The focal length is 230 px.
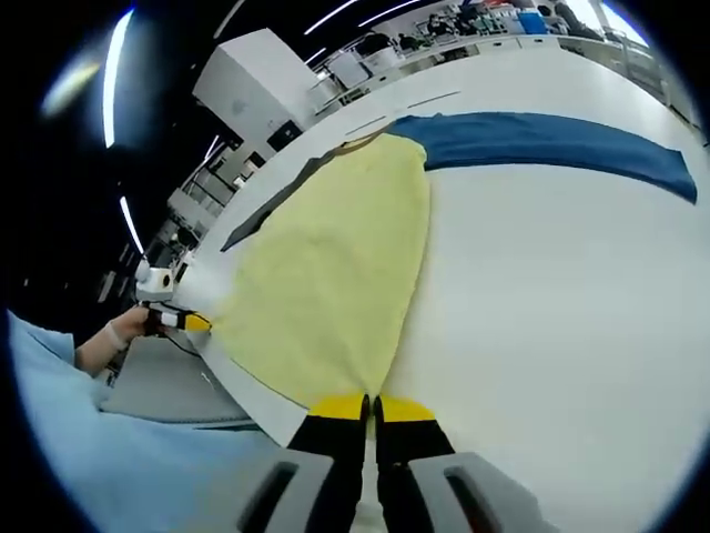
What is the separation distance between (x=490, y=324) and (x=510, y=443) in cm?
6.1

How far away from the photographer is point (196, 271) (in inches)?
31.23

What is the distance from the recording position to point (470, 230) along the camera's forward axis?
0.145 m

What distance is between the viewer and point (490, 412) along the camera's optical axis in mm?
85

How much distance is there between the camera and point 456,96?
0.976 feet

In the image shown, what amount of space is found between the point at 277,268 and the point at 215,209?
616.4 centimetres

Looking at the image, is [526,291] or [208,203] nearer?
[526,291]

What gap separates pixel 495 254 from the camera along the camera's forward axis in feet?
0.411

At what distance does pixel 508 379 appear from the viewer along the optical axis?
88mm

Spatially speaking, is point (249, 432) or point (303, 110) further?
point (303, 110)

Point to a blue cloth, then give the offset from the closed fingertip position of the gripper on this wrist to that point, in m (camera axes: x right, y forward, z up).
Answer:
(544, 139), offset (0.151, 0.010, 0.190)

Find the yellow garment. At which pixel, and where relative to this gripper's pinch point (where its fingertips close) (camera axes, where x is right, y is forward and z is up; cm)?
(333, 277), offset (-4.0, 6.6, 6.2)

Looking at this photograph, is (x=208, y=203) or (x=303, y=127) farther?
(x=208, y=203)

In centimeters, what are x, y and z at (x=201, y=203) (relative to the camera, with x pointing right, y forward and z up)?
(-420.5, 455.3, 204.3)

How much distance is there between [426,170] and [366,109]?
56.9 centimetres

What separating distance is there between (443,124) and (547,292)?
0.853ft

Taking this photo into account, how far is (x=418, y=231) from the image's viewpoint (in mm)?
168

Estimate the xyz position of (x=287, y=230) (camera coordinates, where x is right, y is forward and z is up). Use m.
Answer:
(-0.115, 0.318, 0.078)

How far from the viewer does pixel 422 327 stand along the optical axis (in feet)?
0.426
